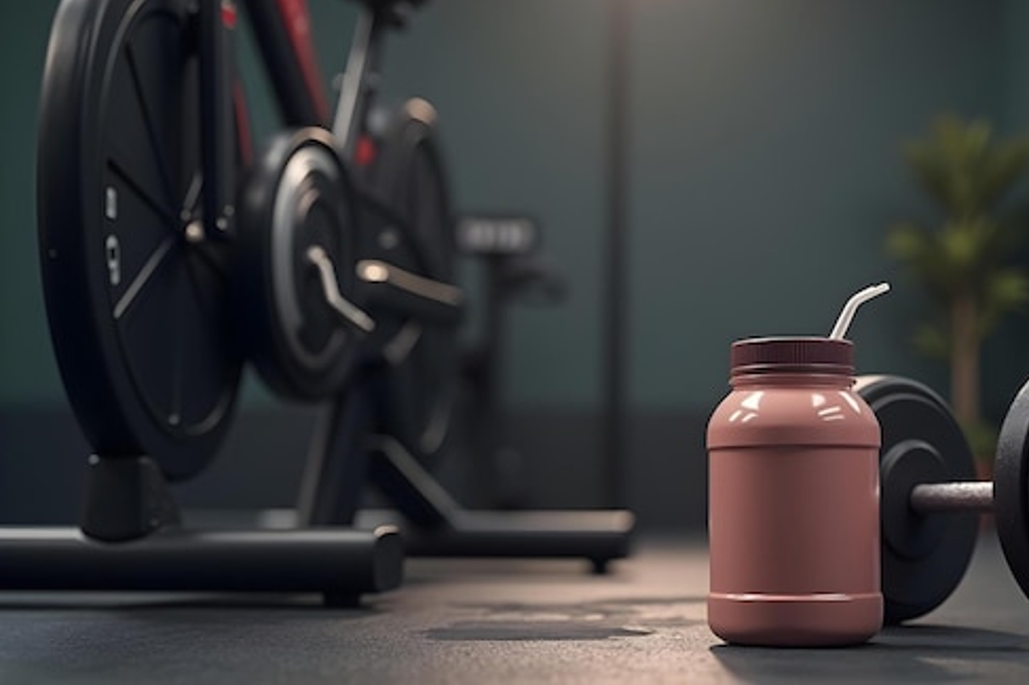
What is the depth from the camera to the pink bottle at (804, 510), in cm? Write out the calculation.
Opposite edges: (792, 337), (796, 646)
Actual size parallel to the image plane ≈ 26.1 cm
Size in pixels = √((796 - 792)² + (646 - 337)²) = 309 px
Focal length ≈ 1570 px
Distance = focal length · actual size / size in pixels = 1570 · 26.1 / 309 = 132.6 cm
